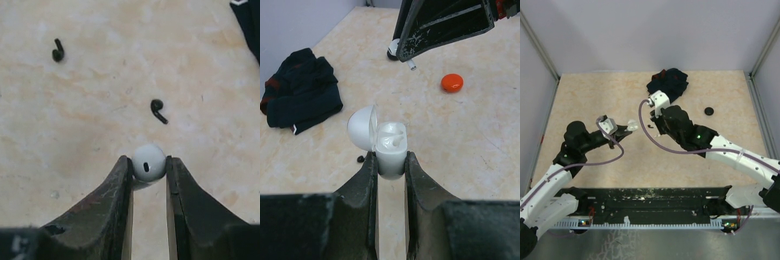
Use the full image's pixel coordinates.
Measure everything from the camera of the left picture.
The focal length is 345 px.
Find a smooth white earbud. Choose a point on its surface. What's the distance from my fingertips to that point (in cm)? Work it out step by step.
Where the fingertips would meet: at (154, 163), depth ≈ 14.9 cm
Smooth white earbud: at (149, 161), depth ≈ 14.0 cm
Forward = object depth − fingertip depth = 14.0 − 14.9 = -0.9 cm
Right of the fingertips ≈ -0.2 cm
Down from the fingertips ≈ -0.2 cm
Distance = √(forward² + right² + down²) = √((-0.9)² + (-0.2)² + (-0.2)²) = 0.9 cm
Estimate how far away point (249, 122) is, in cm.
42.9
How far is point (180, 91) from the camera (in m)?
0.43
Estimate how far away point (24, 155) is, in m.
0.38
